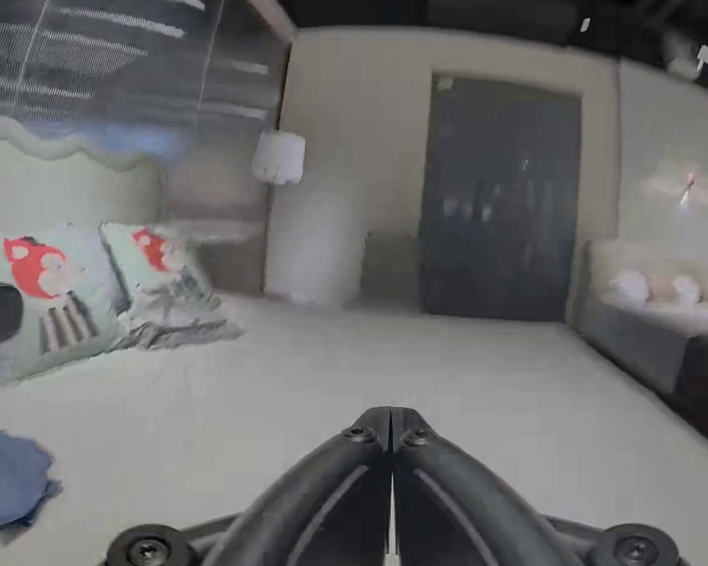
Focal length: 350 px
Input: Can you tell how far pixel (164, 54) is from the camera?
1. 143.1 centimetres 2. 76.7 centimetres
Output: 1. 143.1 centimetres
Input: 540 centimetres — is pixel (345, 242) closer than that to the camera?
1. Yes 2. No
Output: 1. Yes
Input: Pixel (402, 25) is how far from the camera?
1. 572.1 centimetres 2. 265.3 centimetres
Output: 2. 265.3 centimetres
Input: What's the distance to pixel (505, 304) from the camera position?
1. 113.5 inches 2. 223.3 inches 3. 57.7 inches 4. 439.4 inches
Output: 1. 113.5 inches
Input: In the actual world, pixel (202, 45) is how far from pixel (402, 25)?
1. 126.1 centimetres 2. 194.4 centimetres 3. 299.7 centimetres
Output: 2. 194.4 centimetres
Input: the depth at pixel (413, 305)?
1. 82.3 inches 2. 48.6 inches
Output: 1. 82.3 inches
